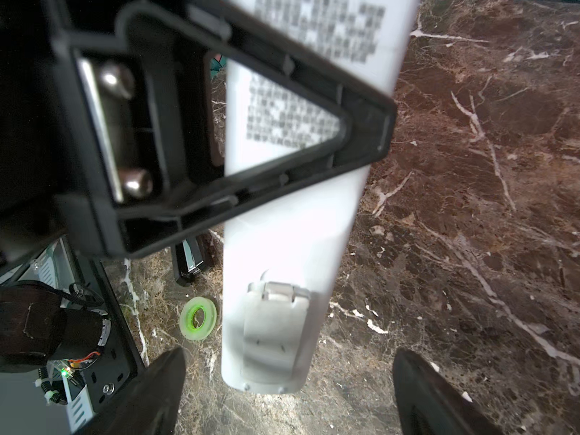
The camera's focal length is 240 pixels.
- In the left-right direction, how far is the remote control at (291, 241) from the fingers?
- Right by 0.003 meters
- Exercise: find the lateral displacement from the fingertips to the grey cover at (272, 331).
- Left by 0.005 meters
- What is the forward (approach-axis) distance from the jaw tips to the grey cover at (272, 331)?
- 0.014 meters
